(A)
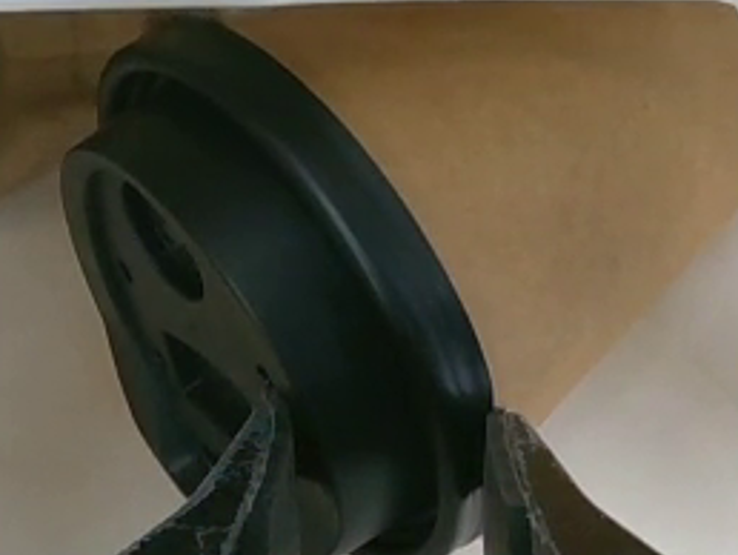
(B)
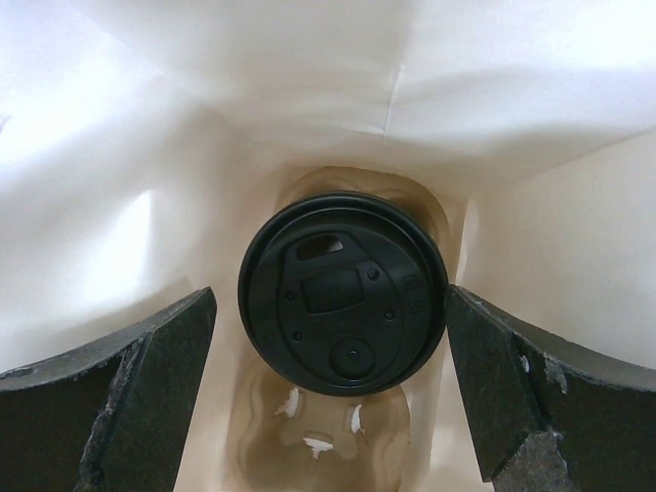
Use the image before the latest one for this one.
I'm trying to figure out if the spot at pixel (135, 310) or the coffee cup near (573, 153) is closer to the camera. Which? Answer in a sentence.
The coffee cup near (573, 153) is closer to the camera.
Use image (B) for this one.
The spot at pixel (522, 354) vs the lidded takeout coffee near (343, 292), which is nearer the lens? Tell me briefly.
The spot at pixel (522, 354), by the look of it.
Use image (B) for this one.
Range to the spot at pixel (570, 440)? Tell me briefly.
Estimated at 72 mm.
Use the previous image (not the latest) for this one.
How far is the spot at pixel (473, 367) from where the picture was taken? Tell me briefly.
Approximately 138 mm.
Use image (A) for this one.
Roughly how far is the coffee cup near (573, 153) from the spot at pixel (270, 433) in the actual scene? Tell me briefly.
Estimated: 56 mm.
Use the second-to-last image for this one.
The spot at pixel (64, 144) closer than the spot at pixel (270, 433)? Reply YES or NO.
NO
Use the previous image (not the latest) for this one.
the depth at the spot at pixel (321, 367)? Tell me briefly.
Close to 136 mm.
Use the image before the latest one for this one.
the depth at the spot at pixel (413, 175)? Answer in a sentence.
It's about 138 mm away.
